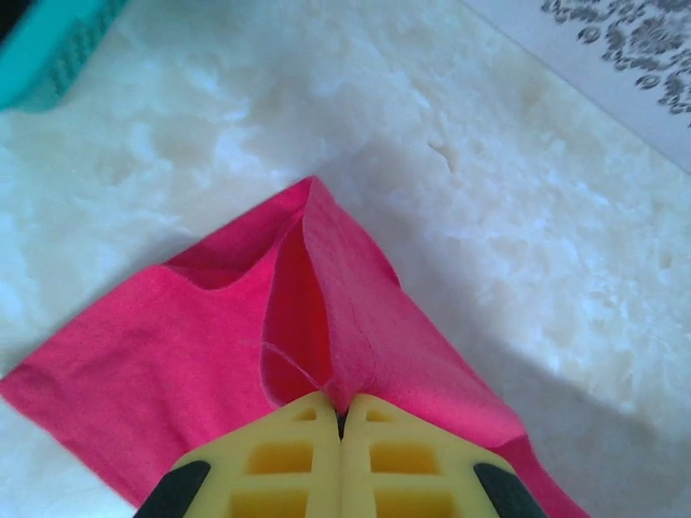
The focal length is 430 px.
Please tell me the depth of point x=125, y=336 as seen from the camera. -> Approximately 24.0 centimeters.
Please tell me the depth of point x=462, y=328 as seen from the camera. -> Approximately 30.7 centimeters.
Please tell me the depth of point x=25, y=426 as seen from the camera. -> Approximately 23.1 centimeters.
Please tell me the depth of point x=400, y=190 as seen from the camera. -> Approximately 29.8 centimeters.
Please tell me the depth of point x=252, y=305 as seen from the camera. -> Approximately 25.6 centimeters.
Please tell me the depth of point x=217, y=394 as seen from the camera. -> Approximately 24.9 centimeters.
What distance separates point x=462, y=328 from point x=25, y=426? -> Roughly 27.6 centimeters.
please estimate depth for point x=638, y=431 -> The camera is 34.6 centimeters from point x=638, y=431.
